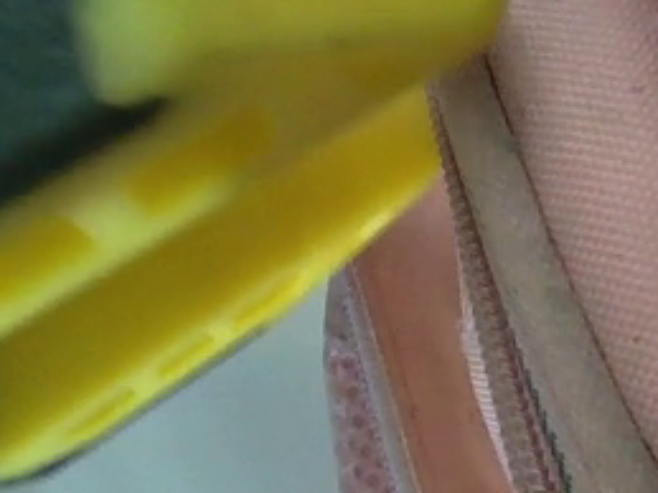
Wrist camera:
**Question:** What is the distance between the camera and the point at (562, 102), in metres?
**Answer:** Roughly 0.086 metres.

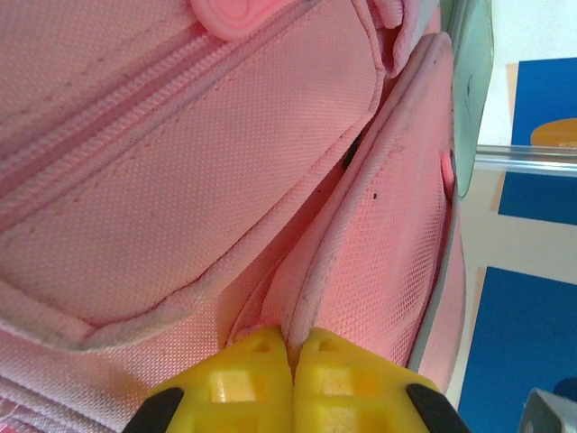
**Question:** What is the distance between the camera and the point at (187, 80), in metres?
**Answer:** Roughly 0.074 metres.

